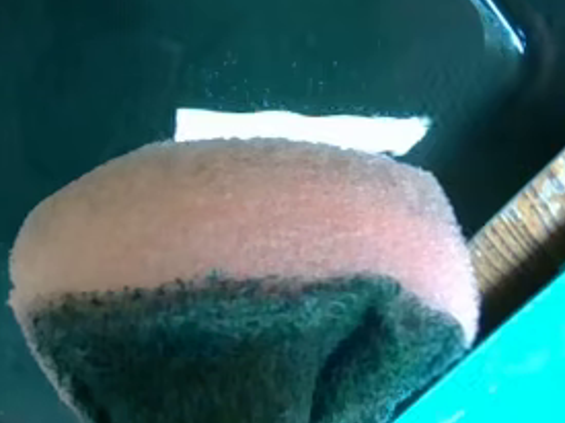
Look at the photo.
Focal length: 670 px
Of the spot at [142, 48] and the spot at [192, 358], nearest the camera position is the spot at [192, 358].
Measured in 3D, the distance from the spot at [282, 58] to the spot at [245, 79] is 14mm.
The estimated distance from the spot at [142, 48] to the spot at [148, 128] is 26mm.
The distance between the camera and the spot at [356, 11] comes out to 230mm.
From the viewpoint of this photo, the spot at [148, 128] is 224mm away.
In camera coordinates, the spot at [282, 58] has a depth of 228mm.
